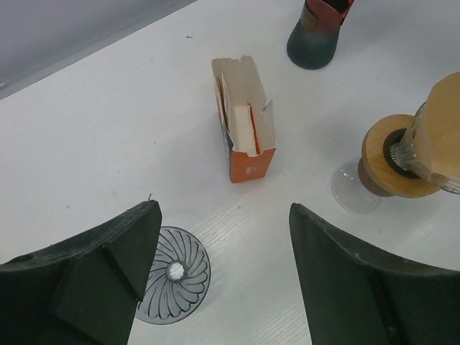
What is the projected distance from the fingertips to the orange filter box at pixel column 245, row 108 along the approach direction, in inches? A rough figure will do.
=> 12
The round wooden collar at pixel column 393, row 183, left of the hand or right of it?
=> right
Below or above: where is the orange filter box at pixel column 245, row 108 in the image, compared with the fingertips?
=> above
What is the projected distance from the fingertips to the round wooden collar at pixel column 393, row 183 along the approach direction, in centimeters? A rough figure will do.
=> 11
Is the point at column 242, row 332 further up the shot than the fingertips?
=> no
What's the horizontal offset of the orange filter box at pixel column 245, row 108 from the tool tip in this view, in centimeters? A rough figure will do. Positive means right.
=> 2
